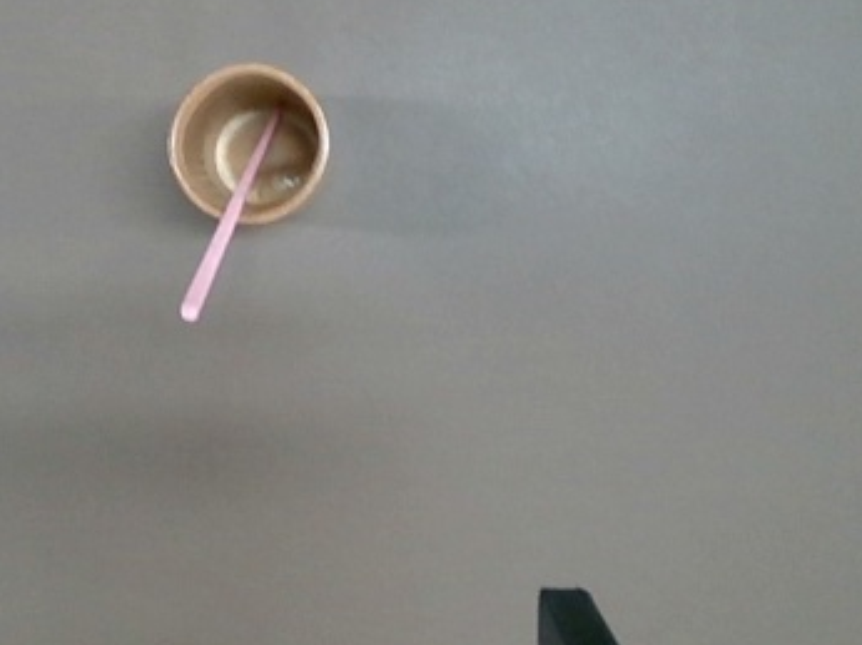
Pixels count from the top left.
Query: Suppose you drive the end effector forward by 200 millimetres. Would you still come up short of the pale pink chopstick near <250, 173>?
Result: Yes.
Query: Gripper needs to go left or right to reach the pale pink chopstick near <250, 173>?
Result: Confirmed: left.
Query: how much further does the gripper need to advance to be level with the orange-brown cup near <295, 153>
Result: That'd be 0.441 metres.
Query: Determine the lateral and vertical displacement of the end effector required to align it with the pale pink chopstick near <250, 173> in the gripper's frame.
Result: The gripper should go 0.023 metres to the left and 0.064 metres up.
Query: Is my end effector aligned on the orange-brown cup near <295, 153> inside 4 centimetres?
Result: No.
